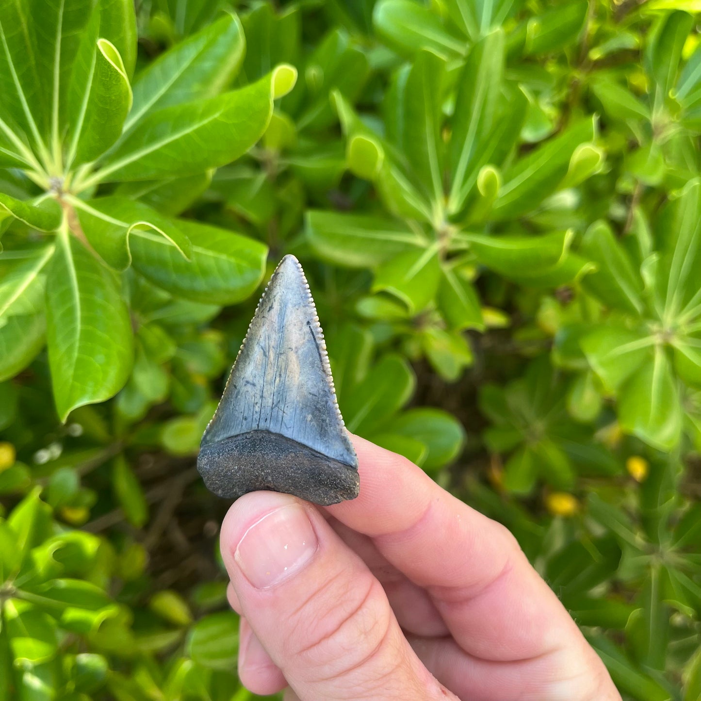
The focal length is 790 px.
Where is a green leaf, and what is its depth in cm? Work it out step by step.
Pixel: (196, 132)
Edges: (83, 184), (295, 79)
Span in pixels = √((295 - 83)² + (184 - 79)²) = 237 px
Real span ≈ 6.3 cm
Distance = focal length · real span / span in pixels = 790 · 6.3 / 237 = 21.0 cm
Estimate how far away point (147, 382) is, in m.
0.274
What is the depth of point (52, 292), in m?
0.216
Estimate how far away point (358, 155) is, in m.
0.239
